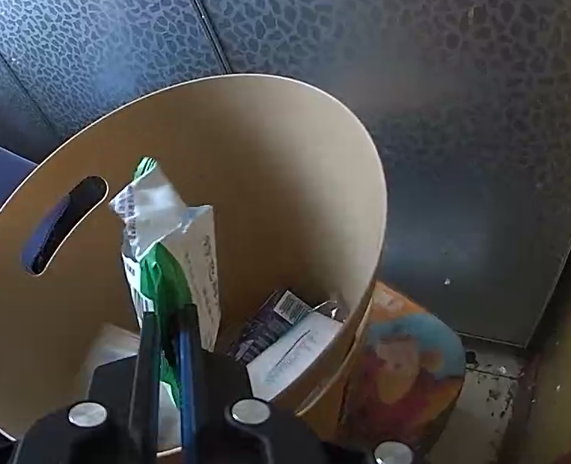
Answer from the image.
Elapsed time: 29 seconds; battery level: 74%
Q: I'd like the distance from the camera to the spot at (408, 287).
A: 62.0 cm
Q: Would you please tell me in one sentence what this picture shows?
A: A black gripper holds a green and white wrapper over a tan container with a few other packages inside, set in front of dark patterned panels.
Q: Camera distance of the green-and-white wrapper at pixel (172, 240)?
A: 12.7 cm
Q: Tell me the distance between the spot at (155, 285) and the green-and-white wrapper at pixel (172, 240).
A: 1.4 cm
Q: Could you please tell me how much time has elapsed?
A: The elapsed time is 29 seconds.
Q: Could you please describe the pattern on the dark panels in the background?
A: The dark panels have a mottled pattern of small, irregular, pebble-like patches.
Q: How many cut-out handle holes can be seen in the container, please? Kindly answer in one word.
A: One
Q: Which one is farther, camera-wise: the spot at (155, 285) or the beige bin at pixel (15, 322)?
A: the beige bin at pixel (15, 322)
